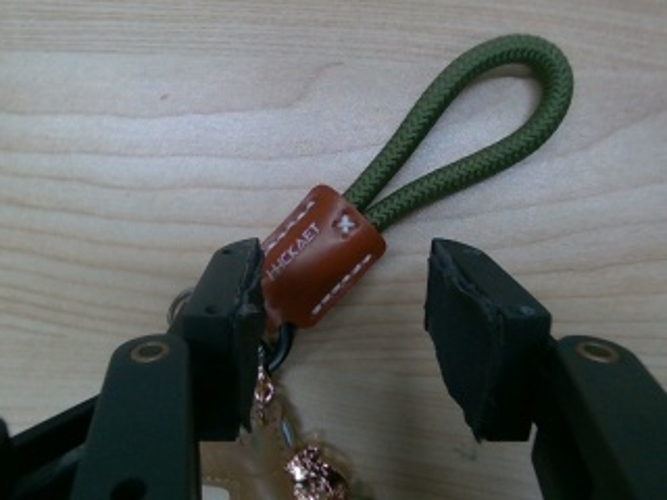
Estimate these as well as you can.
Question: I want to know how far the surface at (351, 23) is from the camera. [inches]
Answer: 5.0

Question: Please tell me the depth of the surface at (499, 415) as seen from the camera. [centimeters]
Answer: 7.5

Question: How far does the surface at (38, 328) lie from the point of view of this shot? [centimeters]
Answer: 13.1

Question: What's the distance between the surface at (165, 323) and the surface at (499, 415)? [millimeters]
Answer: 93

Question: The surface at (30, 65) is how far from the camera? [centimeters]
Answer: 13.3

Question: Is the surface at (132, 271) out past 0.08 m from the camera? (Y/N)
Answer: Y

